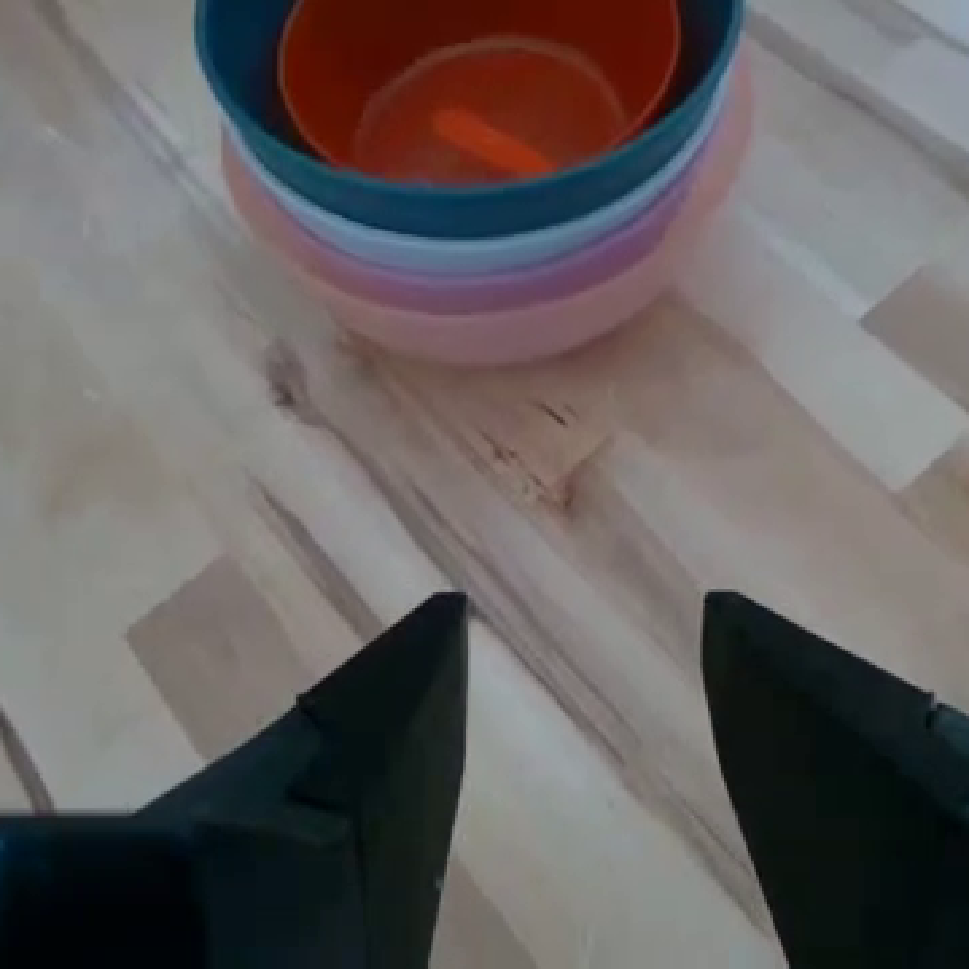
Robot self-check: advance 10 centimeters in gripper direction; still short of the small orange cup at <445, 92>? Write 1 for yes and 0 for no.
1
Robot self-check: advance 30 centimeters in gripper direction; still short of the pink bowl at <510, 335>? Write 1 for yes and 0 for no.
0
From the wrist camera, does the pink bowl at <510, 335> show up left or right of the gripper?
I'd say left.
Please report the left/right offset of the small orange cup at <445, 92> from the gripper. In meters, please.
About 0.033 meters left.
